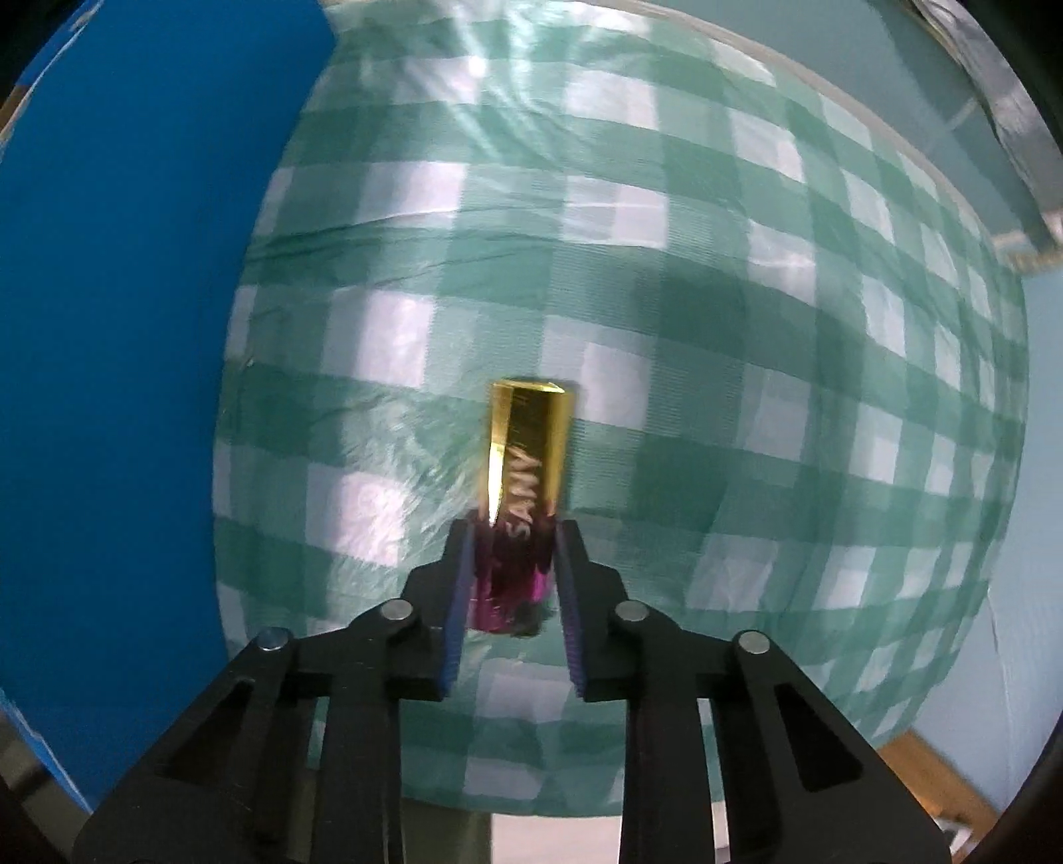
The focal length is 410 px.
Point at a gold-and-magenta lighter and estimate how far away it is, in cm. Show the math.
Position in the image: (529, 421)
Endpoints: (480, 503), (556, 510)
Size in the image = √((556 − 480)² + (510 − 503)²) = 76 px
Real size ≈ 2.2 cm
Depth = focal length × real size ÷ size in the image = 410 × 2.2 ÷ 76 = 11.9 cm
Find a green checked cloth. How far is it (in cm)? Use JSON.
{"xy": [784, 322], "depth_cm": 12.1}
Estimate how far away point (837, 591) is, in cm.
12.8
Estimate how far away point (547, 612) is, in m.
0.127
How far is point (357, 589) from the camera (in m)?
0.127
